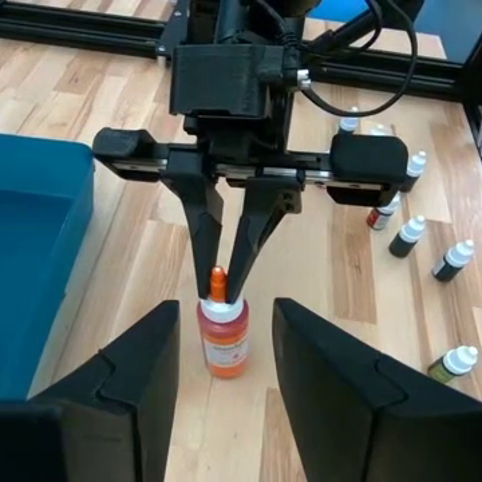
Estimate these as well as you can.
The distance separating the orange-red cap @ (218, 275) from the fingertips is 14.8cm.
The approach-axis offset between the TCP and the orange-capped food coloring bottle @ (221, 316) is 14.0cm.
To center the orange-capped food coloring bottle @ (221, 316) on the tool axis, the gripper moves 0.9cm right and 7.8cm down.
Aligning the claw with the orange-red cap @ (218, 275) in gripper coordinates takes 0.6cm right and 5.0cm down.
